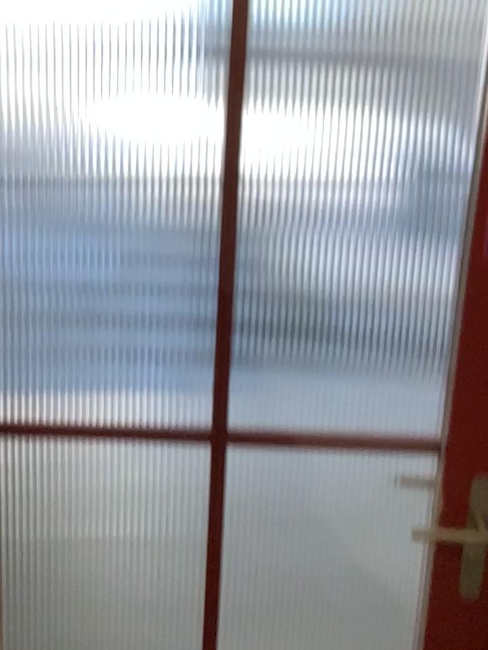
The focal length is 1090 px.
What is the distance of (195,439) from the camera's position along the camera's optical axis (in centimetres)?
192

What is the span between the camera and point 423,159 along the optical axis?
2.59 m

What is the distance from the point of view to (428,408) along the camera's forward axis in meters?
2.96

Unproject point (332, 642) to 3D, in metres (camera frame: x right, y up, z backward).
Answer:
(0.23, -0.83, -2.94)

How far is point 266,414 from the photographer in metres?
2.86

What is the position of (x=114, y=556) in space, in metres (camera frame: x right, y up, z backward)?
(-0.39, -0.70, -3.35)

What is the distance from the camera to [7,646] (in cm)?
304

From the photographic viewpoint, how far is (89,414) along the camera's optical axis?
1857mm

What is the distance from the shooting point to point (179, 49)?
1629mm

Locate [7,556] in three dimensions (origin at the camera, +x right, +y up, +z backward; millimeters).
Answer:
(-723, -704, -3366)

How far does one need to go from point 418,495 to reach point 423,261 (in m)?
1.11

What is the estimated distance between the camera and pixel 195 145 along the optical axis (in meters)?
1.70

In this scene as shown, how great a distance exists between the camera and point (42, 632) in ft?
10.2
